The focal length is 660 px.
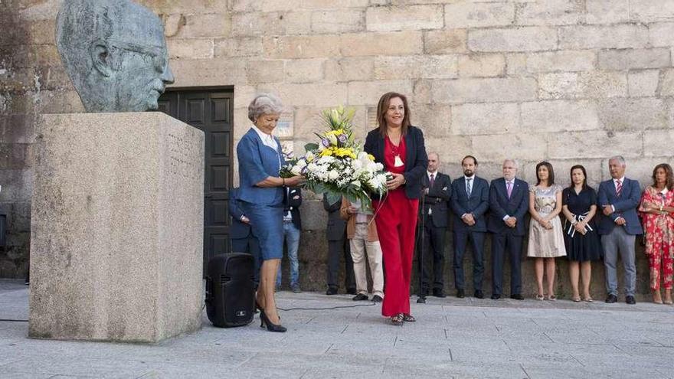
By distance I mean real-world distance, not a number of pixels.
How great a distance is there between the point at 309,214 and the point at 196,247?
4751mm

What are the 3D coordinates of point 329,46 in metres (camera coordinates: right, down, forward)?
(-0.11, -2.14, 9.80)

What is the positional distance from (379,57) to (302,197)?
2356mm

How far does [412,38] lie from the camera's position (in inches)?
379

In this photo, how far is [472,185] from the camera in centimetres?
918

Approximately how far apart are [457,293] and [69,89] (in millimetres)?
6699

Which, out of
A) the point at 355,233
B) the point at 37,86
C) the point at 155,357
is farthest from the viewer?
the point at 37,86

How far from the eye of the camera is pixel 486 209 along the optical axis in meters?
9.16

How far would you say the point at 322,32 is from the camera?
983cm

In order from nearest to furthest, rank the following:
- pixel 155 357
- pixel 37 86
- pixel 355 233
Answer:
pixel 155 357, pixel 355 233, pixel 37 86

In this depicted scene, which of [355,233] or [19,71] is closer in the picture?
[355,233]

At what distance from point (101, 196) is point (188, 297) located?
1.01 meters

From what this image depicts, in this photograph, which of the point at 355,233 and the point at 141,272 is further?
the point at 355,233

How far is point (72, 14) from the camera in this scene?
452cm

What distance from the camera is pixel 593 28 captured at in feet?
30.7

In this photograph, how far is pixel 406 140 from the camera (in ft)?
19.2

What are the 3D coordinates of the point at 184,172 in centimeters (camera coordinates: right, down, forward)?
(-112, -12, 484)

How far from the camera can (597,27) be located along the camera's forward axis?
9.36 m

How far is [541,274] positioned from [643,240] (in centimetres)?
143

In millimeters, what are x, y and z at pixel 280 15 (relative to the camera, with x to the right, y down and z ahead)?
(-852, -2630, 9914)

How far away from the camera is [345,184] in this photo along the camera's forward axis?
520cm

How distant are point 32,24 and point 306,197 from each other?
5201 millimetres
